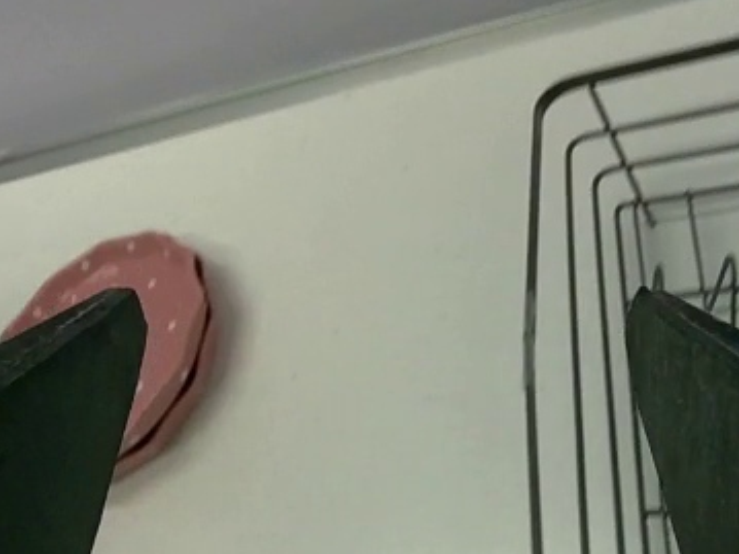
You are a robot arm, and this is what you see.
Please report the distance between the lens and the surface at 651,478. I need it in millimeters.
approximately 407 mm
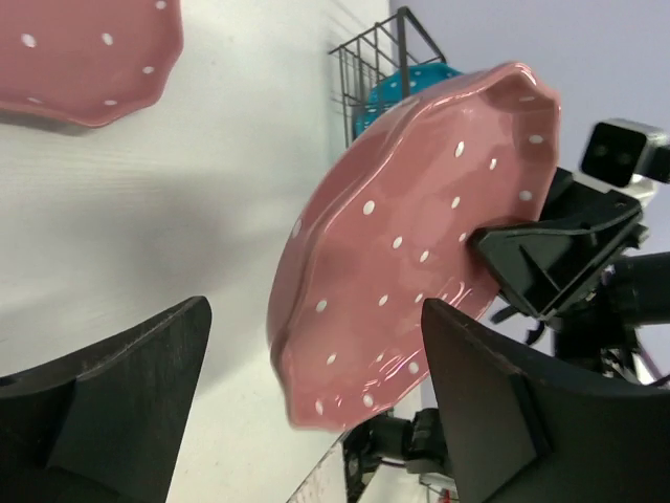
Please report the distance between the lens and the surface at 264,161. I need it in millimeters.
approximately 414 mm
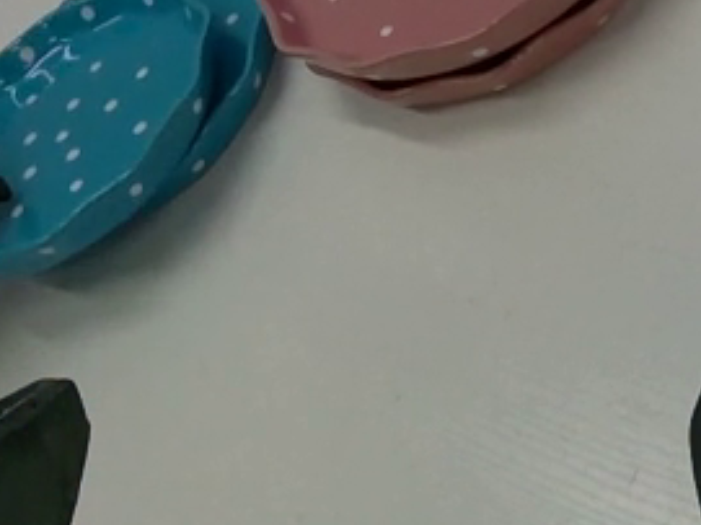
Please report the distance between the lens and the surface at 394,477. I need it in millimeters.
approximately 373 mm
